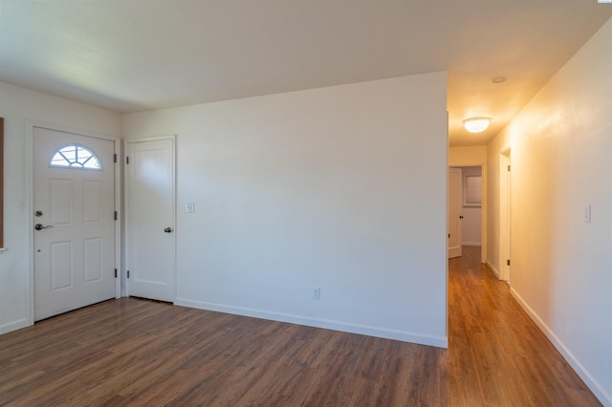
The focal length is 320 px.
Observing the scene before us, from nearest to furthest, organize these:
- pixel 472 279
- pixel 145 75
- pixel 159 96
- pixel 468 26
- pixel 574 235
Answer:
pixel 468 26 → pixel 574 235 → pixel 145 75 → pixel 159 96 → pixel 472 279

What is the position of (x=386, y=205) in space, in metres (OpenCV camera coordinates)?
(0.76, 0.02, 2.98)

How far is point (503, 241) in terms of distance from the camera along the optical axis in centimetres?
509

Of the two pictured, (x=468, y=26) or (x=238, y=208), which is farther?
(x=238, y=208)

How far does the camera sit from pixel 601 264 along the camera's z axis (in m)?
2.08

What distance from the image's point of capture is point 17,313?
318 cm

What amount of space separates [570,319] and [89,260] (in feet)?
16.3

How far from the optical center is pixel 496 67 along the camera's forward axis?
2.67 m

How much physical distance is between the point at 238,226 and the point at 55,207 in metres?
2.03

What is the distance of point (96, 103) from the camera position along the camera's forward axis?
378 cm

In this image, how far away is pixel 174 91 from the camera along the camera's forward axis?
334 centimetres

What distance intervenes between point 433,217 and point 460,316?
1.43 meters

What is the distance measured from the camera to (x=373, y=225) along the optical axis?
303 centimetres

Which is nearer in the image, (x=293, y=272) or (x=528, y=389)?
(x=528, y=389)

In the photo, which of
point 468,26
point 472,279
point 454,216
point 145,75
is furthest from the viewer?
point 454,216

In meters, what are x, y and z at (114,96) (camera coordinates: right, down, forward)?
(-2.13, -1.18, 3.52)

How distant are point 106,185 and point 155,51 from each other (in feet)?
7.69

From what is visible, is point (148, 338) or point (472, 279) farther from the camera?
point (472, 279)

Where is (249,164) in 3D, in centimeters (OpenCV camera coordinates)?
(-64, -44, 357)

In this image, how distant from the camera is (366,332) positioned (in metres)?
3.04

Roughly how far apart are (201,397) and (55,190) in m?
2.92

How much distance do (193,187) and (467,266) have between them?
17.1 ft

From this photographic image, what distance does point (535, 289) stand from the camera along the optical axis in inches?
131
